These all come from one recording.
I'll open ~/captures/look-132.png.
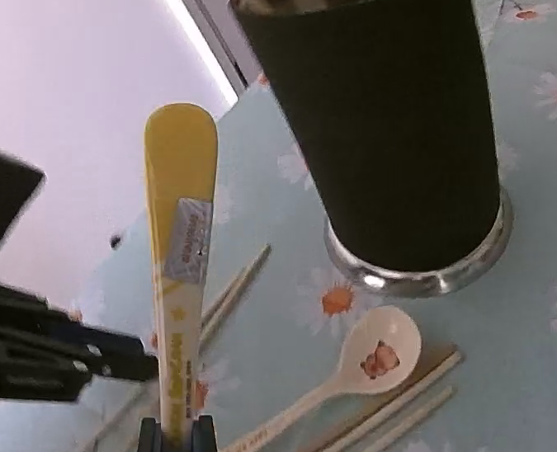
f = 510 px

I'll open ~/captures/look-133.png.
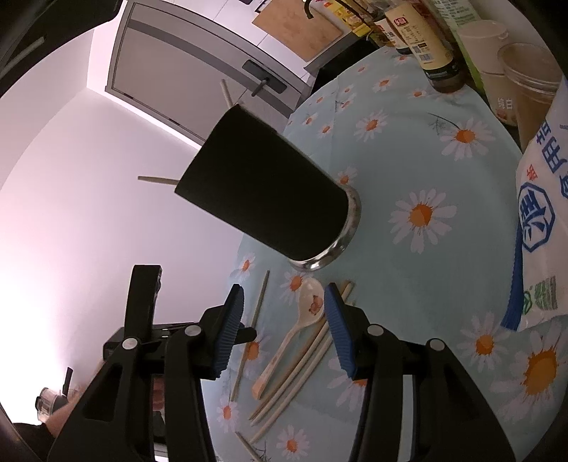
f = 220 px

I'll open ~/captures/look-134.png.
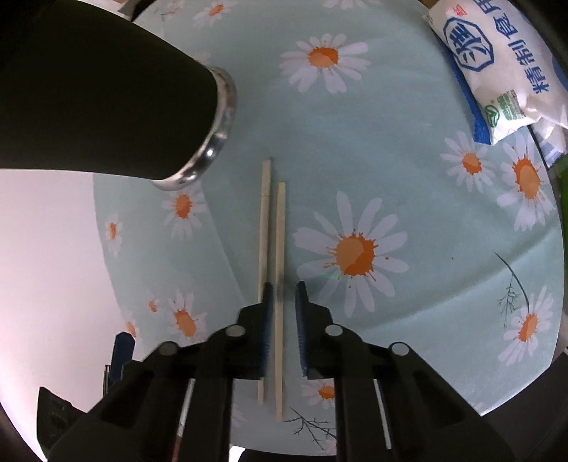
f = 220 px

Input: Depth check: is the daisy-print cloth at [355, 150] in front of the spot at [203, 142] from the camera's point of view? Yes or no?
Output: yes
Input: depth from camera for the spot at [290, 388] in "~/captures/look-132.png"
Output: 25.9 cm
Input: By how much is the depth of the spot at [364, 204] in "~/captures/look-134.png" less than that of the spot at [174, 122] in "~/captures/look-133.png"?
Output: 124.6 cm
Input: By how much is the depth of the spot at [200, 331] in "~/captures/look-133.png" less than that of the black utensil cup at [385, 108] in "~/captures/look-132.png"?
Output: 12.5 cm
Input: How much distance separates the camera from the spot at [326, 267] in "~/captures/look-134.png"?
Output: 12.2 cm
